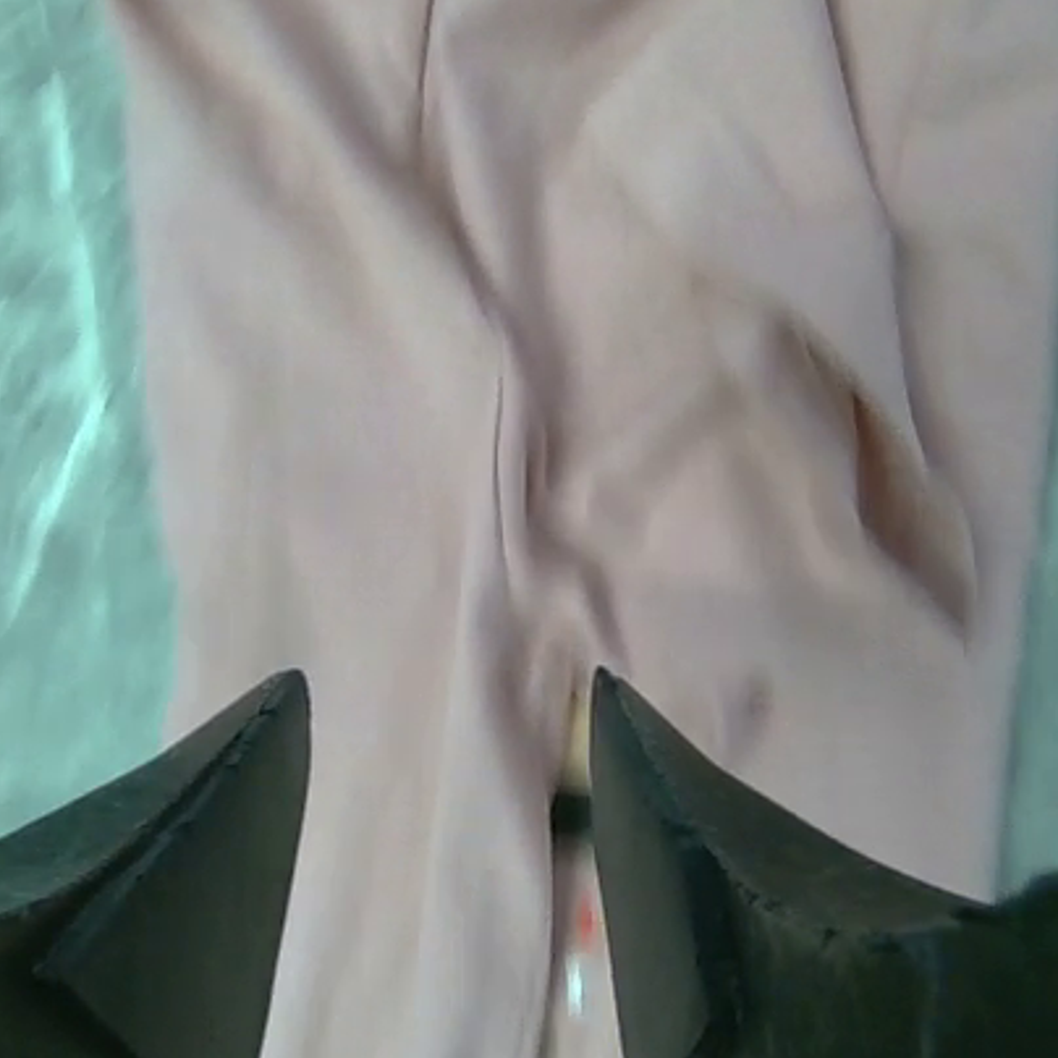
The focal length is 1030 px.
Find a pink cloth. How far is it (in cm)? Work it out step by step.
Position in the image: (598, 289)
Opposite edges: (179, 576), (1025, 576)
Apparent size = 1025 − 179 = 846 px
Real size ≈ 22.1 cm
Distance from the camera = focal length × real size ÷ apparent size = 1030 × 22.1 ÷ 846 = 26.9 cm
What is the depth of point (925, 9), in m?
0.22
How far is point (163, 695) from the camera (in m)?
0.31
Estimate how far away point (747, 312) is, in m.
0.24
